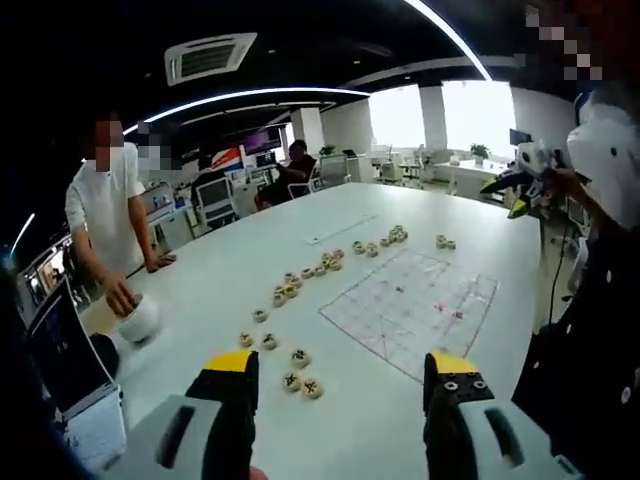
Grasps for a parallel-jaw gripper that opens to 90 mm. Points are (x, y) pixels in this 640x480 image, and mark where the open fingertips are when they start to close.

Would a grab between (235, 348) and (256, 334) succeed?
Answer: Yes

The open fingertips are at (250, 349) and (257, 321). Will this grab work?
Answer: No

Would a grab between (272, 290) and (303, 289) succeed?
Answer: Yes

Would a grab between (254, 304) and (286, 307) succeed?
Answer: No

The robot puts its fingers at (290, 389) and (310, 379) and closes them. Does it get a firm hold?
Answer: No

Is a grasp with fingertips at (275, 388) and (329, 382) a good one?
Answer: Yes

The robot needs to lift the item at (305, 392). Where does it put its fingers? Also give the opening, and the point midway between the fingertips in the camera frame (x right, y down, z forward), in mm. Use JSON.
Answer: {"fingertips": [[295, 400], [307, 372]], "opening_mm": 46, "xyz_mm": [-44, 167, 241]}

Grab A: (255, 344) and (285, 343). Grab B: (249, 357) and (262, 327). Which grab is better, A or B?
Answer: A

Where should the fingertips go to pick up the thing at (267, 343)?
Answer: [[257, 349], [281, 336]]

